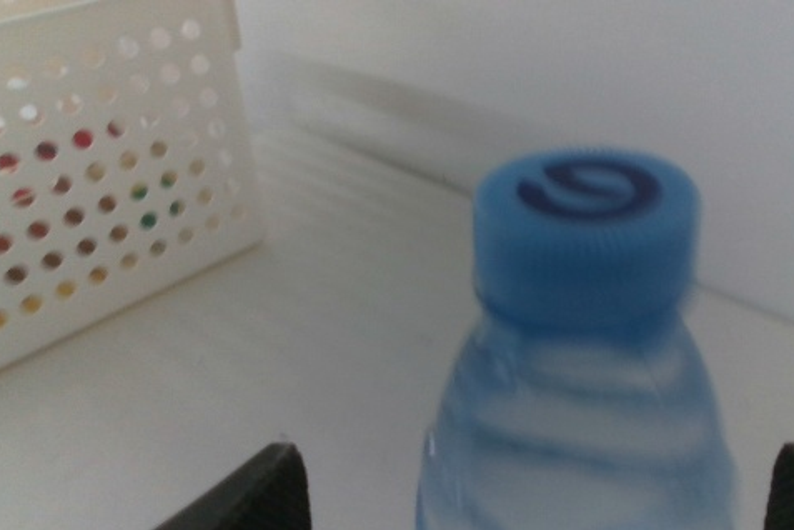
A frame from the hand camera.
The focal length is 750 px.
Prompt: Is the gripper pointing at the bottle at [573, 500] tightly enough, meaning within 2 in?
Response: No

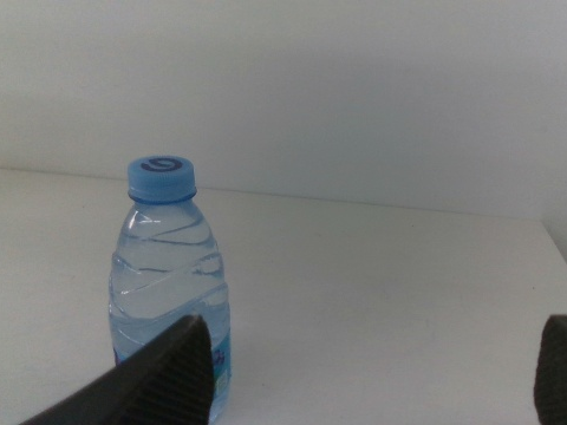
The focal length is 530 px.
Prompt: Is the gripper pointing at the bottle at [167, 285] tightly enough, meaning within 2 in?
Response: No

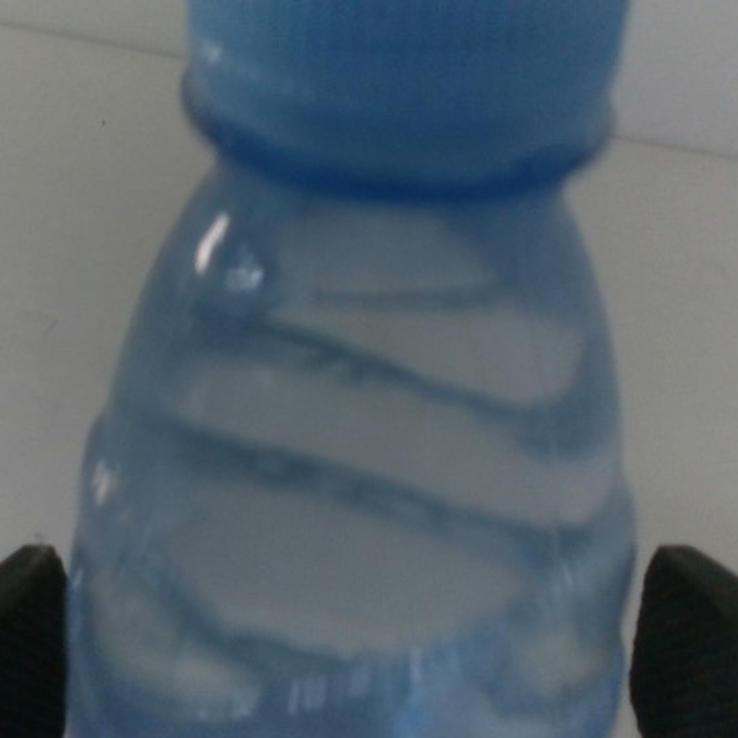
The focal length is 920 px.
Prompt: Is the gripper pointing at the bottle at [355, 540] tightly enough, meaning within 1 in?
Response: No

